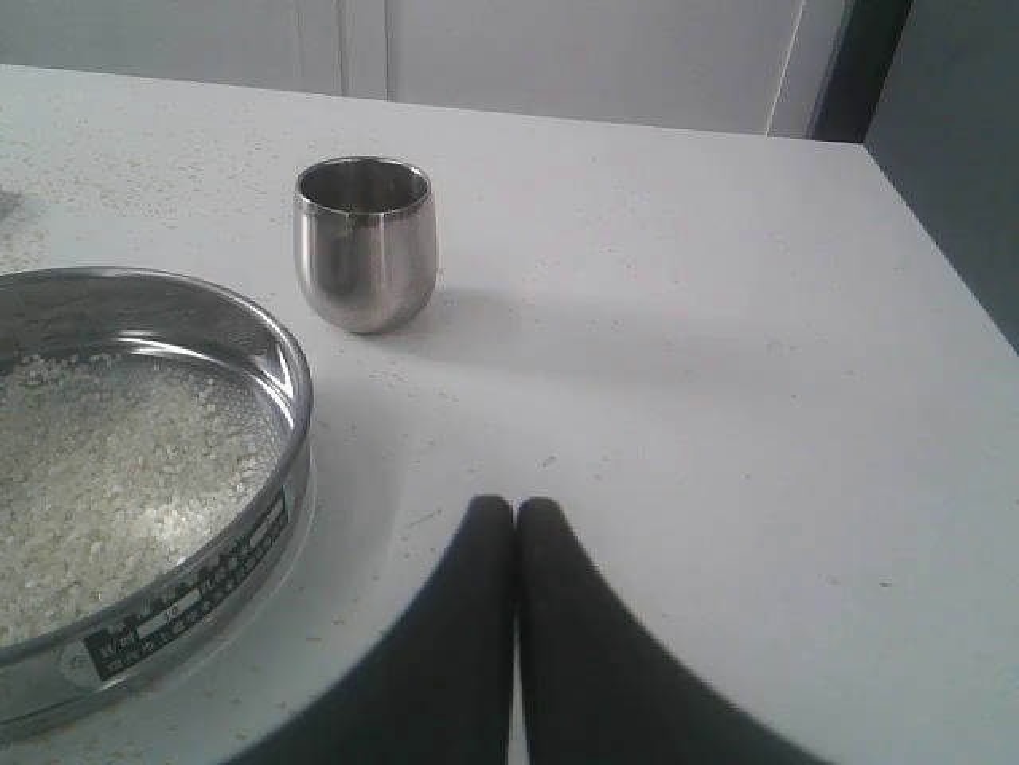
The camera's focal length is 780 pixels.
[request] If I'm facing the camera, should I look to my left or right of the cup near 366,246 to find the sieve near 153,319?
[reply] right
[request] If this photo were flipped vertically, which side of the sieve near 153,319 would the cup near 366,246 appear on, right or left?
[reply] right
